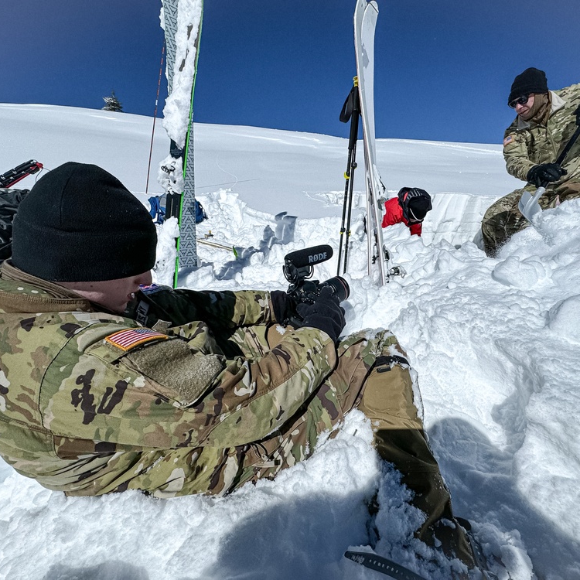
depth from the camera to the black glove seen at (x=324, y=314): About 1.43 metres.
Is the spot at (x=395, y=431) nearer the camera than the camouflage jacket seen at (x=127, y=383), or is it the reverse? The camouflage jacket seen at (x=127, y=383).
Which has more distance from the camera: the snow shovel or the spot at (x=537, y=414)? The snow shovel.
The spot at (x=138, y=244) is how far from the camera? About 1.08 metres.
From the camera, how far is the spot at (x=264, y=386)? About 1.02 metres.
